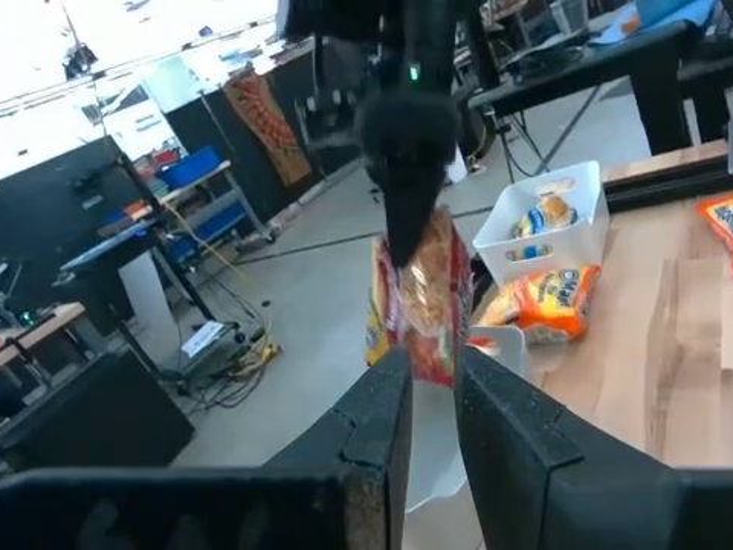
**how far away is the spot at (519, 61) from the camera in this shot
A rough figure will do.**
1146 millimetres

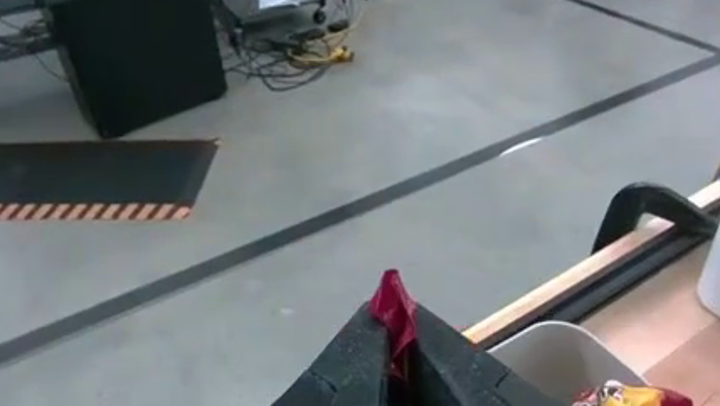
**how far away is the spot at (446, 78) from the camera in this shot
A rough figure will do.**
2587 millimetres

